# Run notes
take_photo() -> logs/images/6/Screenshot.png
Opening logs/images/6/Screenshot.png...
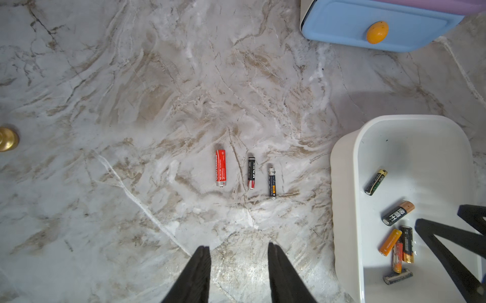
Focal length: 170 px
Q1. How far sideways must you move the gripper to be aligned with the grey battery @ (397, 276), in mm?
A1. 241mm to the right.

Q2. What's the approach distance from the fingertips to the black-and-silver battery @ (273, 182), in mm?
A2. 141mm.

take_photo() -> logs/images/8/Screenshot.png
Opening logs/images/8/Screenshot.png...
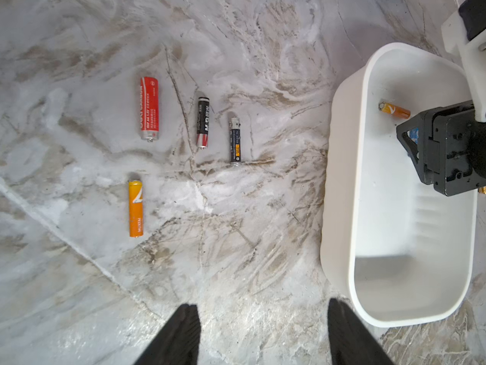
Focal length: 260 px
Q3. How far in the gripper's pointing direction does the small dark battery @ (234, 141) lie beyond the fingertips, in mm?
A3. 165mm.

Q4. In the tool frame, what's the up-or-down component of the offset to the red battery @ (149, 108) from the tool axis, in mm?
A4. 34mm up.

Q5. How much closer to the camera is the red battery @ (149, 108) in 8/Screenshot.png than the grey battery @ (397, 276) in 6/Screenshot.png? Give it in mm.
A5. 48mm.

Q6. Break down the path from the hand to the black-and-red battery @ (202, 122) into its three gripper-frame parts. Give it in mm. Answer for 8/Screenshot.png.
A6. 56mm to the left, 19mm up, 161mm forward.

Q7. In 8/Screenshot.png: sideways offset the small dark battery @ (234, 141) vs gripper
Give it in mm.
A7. 28mm to the left.

